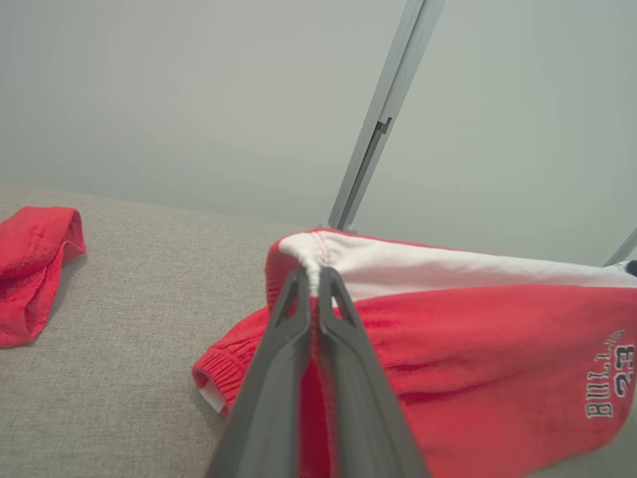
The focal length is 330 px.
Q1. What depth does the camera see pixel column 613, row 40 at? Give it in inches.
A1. about 27.2 inches

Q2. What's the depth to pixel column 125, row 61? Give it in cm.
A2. about 53.1 centimetres

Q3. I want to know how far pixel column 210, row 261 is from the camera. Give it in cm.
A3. about 30.6 centimetres

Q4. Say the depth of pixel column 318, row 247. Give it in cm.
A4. about 10.7 centimetres

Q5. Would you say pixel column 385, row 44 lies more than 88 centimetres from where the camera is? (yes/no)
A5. no

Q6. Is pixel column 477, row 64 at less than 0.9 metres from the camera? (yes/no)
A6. yes

